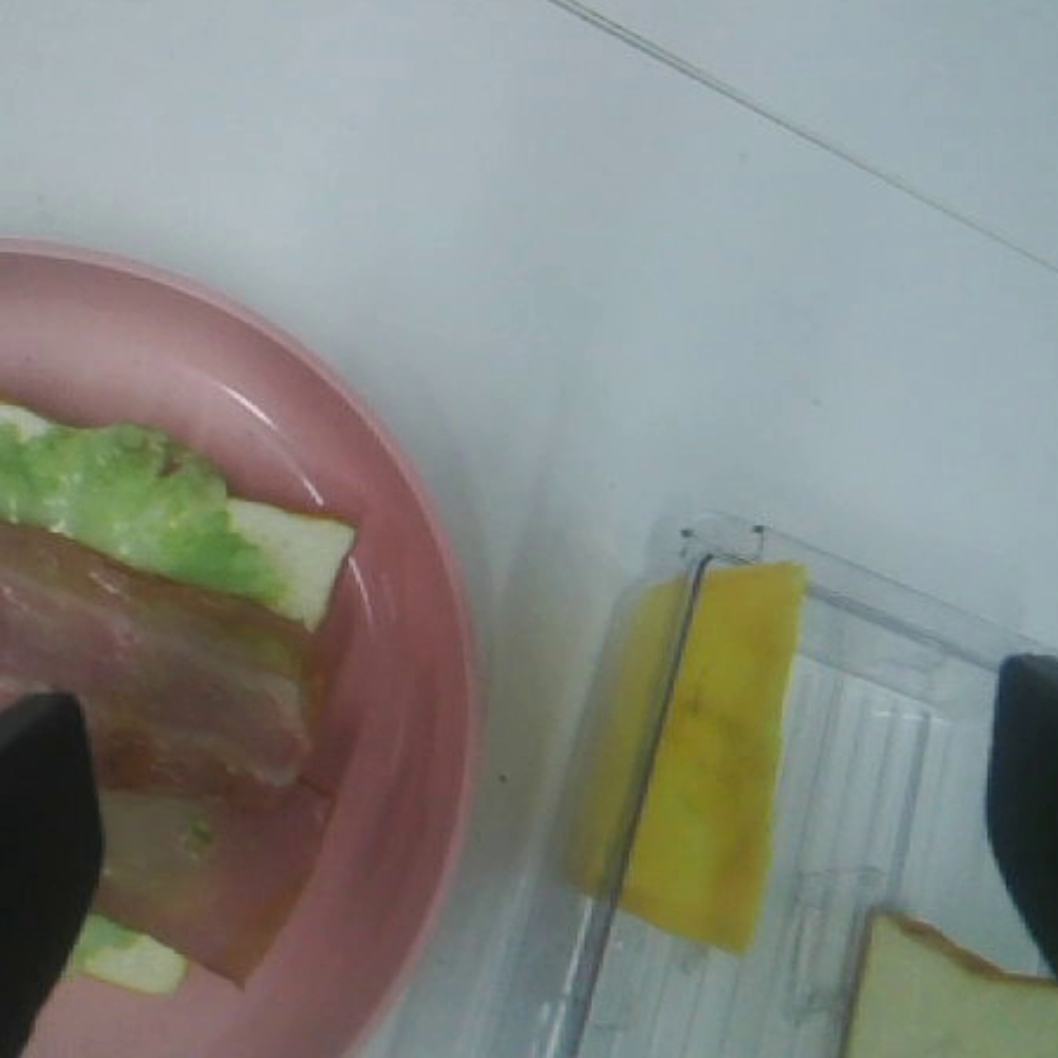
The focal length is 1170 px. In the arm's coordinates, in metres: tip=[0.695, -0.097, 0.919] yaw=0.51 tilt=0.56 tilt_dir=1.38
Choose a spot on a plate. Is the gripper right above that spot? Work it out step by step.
Plate: at (90, 338)
Spot straight below the gripper: (252, 623)
Error right in the picture ≈ -0.034 m
Error up in the picture ≈ 0.065 m
Picture right, in the arm's axes = (cos(yaw), sin(yaw)) = (cos(0.51), sin(0.51)) = (0.873, 0.488)
Picture up, in the arm's axes = (-sin(yaw), cos(yaw)) = (-0.488, 0.873)
Move = error right · picture right + error up · picture up = -0.034 · (0.873, 0.488) + 0.065 · (-0.488, 0.873) = (-0.061, 0.040) m
Target = tip + move = (0.695, -0.097) + (-0.061, 0.040) = (0.634, -0.057) m
Distance to move = √((-0.061)² + 0.040²) = 0.073 m
Lined up (within 0.02 m)? 0.073 ≥ 0.02, so no
